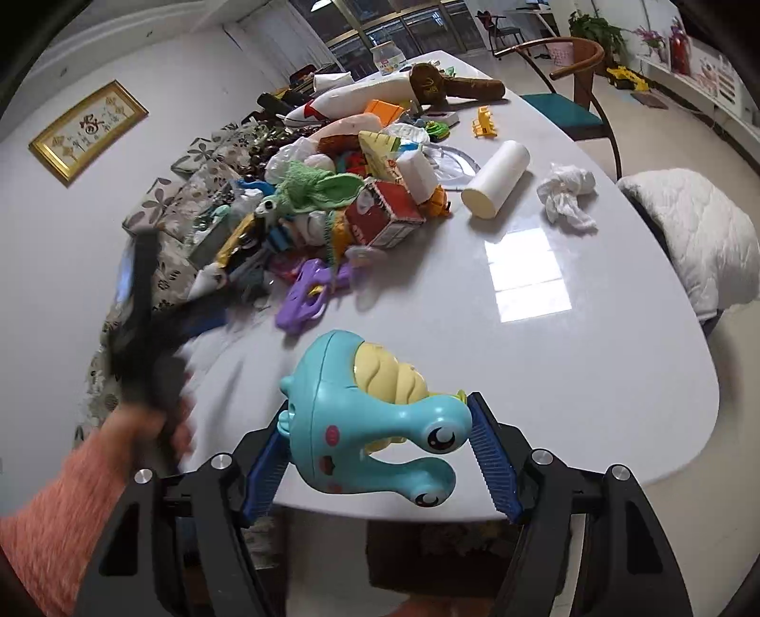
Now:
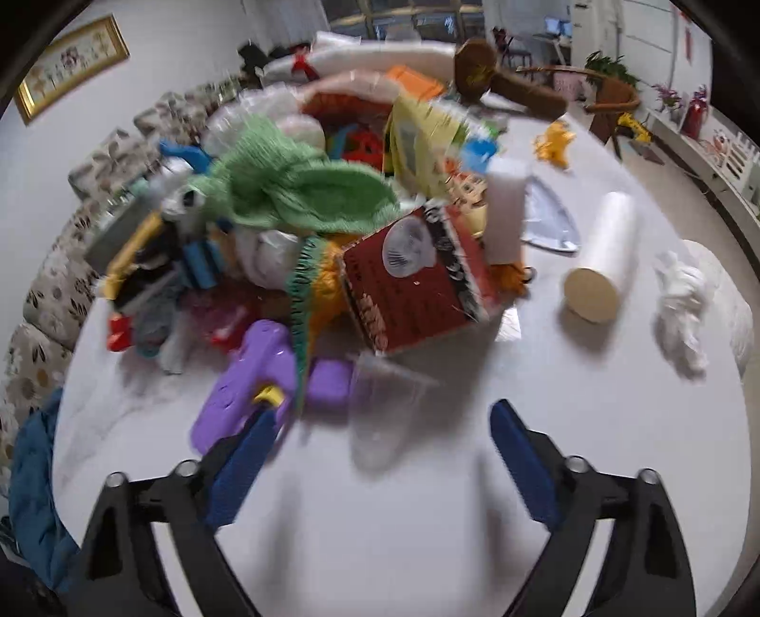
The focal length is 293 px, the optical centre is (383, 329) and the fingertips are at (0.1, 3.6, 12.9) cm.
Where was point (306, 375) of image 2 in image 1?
[335, 272]
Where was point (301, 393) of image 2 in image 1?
[332, 282]
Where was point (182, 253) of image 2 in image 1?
[268, 235]
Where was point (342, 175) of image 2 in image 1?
[339, 180]
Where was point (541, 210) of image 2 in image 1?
[463, 170]
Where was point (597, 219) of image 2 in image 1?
[488, 161]
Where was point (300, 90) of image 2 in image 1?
[312, 136]
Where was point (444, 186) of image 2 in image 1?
[390, 173]
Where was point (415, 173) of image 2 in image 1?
[379, 171]
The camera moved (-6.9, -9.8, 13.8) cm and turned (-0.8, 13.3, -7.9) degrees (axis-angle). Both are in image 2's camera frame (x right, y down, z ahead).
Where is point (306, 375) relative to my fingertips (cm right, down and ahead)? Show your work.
Same point in image 1: (335, 272)
Lens distortion: small
With the camera's turn undone = (335, 272) rotated by (0.8, -13.3, 7.9) degrees = (270, 252)
Shift in y = 252 - 375 = -123 px
Pixels from centre = 252 - 329 = -77 px
Depth = (focal length * move down - pixels from centre * move ahead) / shift = (293 * (-9.8) - (-77) * 13.8) / (-123) = (-2871.4 - (-1062.6)) / (-123) = -1808.8 / (-123) = 14.7 cm
Right of the camera ~ -4.0 cm
Down from the camera ~ 2.4 cm
From the fingertips = (right, down, depth) - fingertips = (-4.0, 2.4, 14.7) - (0.1, 3.6, 12.9) = (-4.1, -1.2, 1.8) cm
Would the fingertips close on that exact spot? no
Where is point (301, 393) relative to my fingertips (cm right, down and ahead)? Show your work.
Same point in image 1: (332, 282)
Lens distortion: small
With the camera's turn undone = (332, 282) rotated by (0.8, -13.3, 7.9) degrees = (266, 262)
Shift in y = 262 - 393 = -131 px
Pixels from centre = 262 - 329 = -67 px
Depth = (focal length * move down - pixels from centre * move ahead) / shift = (293 * (-9.8) - (-67) * 13.8) / (-131) = (-2871.4 - (-924.6)) / (-131) = -1946.8 / (-131) = 14.9 cm
Right of the camera ~ -4.3 cm
Down from the camera ~ 3.4 cm
From the fingertips = (right, down, depth) - fingertips = (-4.3, 3.4, 14.9) - (0.1, 3.6, 12.9) = (-4.4, -0.2, 2.0) cm
Would the fingertips close on that exact spot? no
